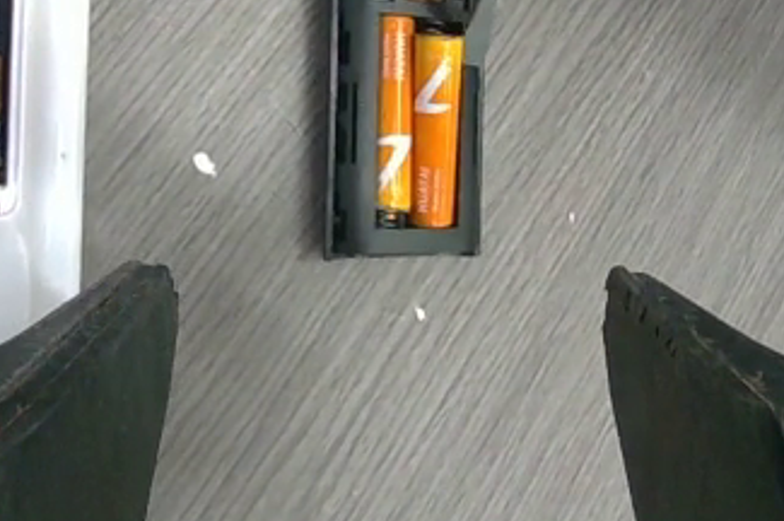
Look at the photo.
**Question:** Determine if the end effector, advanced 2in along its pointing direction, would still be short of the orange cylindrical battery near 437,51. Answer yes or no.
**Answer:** yes

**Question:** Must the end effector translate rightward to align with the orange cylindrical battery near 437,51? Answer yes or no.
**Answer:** yes

